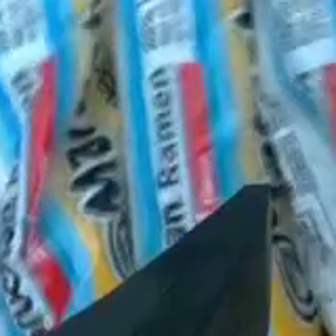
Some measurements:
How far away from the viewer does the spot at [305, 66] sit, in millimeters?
Around 151 millimeters.
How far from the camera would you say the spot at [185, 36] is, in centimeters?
Around 16.7 centimeters.
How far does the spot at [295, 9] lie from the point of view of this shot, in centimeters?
Around 15.2 centimeters.
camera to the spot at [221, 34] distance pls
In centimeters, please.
Around 16.6 centimeters.
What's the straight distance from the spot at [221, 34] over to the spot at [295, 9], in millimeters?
Around 21 millimeters.
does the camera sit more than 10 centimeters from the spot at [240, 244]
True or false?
False.
